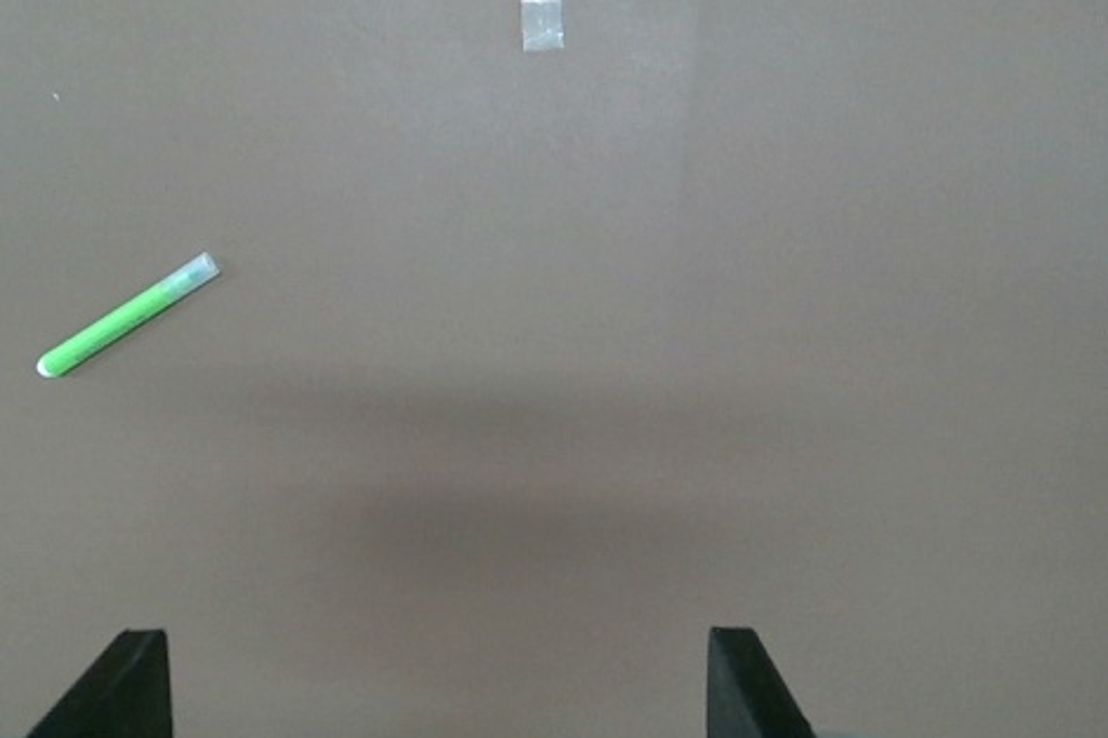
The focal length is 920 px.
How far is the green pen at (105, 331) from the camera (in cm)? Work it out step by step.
Real span ≈ 13.6 cm
Edges: (40, 373), (215, 262)
Apparent span = √((215 − 40)² + (373 − 262)²) = 207 px
Depth = focal length × real span / apparent span = 920 × 13.6 / 207 = 60.4 cm
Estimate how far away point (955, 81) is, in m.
0.537
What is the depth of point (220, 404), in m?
0.584
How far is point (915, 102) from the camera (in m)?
0.540
